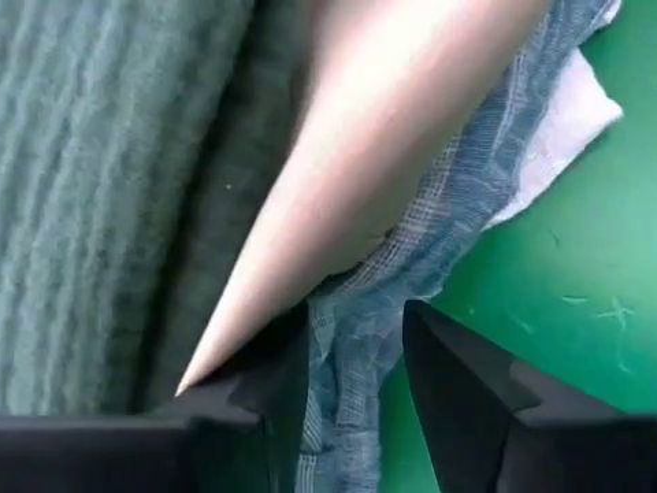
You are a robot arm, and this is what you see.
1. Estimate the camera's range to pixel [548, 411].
Approximately 2.3 inches.
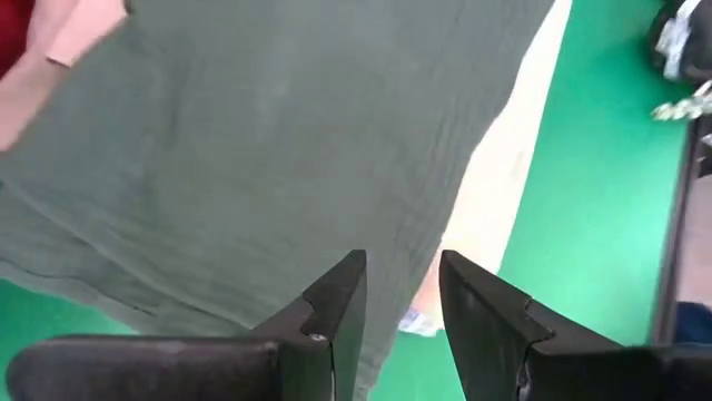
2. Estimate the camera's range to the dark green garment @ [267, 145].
Approximately 8.4 inches.
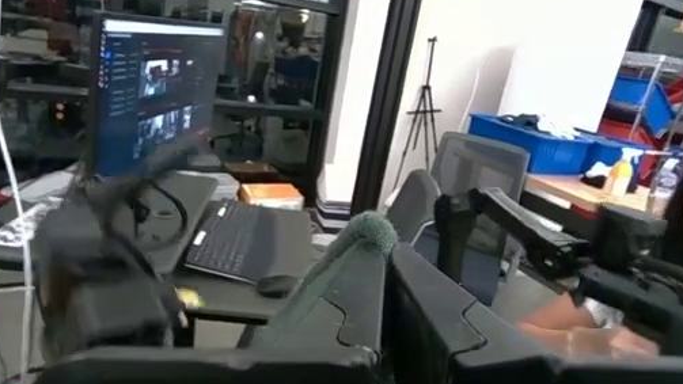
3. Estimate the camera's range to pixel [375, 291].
Approximately 3.0 inches.
